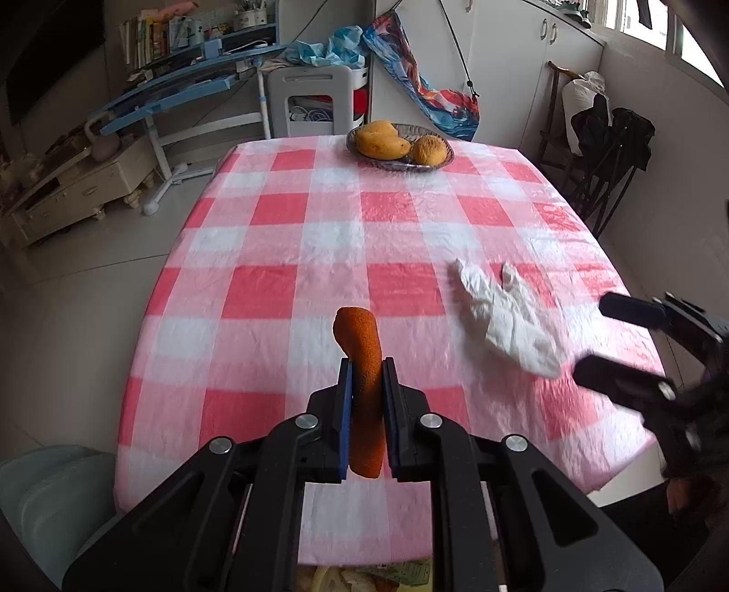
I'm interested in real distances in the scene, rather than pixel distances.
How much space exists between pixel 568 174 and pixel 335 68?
3.491ft

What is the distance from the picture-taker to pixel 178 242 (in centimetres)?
23.4

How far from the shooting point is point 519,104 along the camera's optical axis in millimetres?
931

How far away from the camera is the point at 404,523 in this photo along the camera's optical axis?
11.3 centimetres

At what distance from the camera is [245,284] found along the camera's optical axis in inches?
8.19

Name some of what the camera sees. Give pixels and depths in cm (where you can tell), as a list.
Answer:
- container [364, 578]
- pink checked tablecloth [319, 227]: 25.1 cm
- pale green seat [49, 501]
- crumpled white tissue [505, 318]: 19.4 cm

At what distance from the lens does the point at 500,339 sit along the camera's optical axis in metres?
0.180

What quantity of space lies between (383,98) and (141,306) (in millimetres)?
1171

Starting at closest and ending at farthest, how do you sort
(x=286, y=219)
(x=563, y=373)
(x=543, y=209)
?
1. (x=563, y=373)
2. (x=286, y=219)
3. (x=543, y=209)

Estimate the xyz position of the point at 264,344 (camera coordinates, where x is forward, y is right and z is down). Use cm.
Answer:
(17.9, -6.6, 3.2)

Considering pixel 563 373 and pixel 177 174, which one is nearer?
pixel 563 373

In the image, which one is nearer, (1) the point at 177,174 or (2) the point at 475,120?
(2) the point at 475,120

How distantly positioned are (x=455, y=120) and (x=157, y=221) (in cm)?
133.3

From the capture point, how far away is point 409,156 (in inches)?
12.82

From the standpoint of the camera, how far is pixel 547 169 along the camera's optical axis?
1136mm

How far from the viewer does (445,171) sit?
0.330 metres

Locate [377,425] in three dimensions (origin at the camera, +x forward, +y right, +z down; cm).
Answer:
(10.3, 0.6, 5.1)

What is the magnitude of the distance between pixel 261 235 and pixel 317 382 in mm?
149
